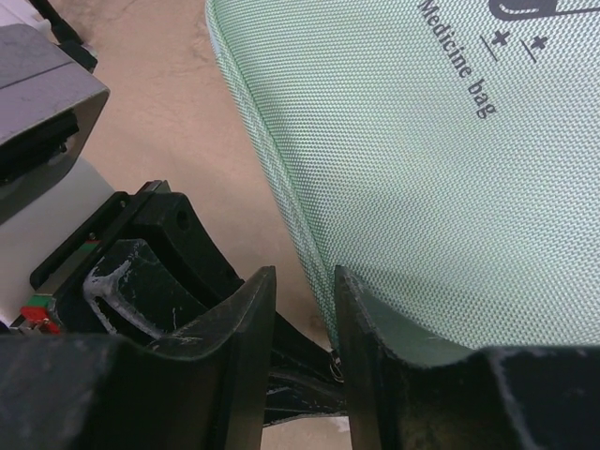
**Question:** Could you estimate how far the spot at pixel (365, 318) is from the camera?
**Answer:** Estimated at 9.1 cm.

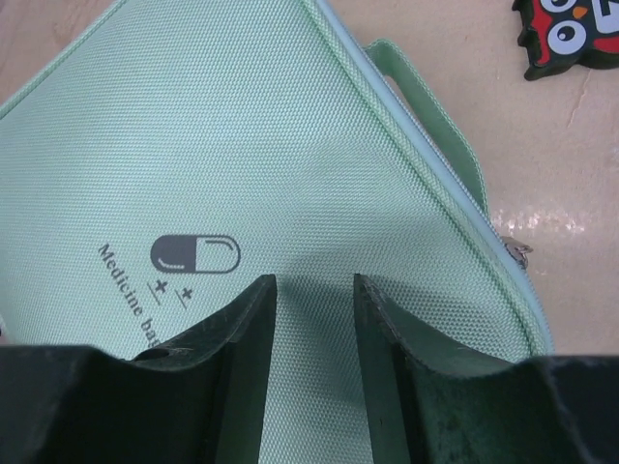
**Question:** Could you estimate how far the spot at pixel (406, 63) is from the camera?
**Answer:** Estimated at 21.8 cm.

